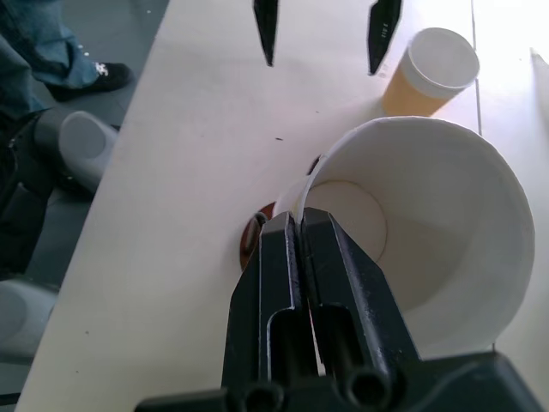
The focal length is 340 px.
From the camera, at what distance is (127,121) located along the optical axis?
328mm

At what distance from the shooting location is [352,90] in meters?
0.401

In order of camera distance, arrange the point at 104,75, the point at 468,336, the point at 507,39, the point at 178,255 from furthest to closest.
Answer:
the point at 104,75
the point at 507,39
the point at 178,255
the point at 468,336

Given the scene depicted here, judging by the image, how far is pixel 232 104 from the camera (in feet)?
1.181

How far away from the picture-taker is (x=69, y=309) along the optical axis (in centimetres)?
26.2

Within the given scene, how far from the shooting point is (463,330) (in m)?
0.105

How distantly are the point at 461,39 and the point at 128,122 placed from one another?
33.3 cm

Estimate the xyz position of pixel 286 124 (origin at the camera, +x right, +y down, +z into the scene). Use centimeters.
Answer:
(1.8, -8.7, 36.5)

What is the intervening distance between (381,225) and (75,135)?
16.72 inches

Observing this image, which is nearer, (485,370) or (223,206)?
(485,370)

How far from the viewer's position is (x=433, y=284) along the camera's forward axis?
12.7cm

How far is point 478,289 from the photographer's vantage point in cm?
11.0

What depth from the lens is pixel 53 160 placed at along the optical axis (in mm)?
430

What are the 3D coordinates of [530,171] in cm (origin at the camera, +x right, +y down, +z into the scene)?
(31.2, -4.1, 40.2)

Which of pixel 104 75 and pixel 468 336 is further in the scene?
pixel 104 75

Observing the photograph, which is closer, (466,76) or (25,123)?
(466,76)

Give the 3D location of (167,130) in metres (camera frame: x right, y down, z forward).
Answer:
(-0.101, -0.074, 0.333)

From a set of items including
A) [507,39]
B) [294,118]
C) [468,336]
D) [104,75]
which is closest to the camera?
[468,336]

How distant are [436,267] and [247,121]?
268 millimetres

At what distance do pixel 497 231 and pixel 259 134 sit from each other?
0.894 ft

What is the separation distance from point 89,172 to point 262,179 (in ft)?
0.877

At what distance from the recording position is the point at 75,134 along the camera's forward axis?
0.437m

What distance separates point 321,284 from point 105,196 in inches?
11.11
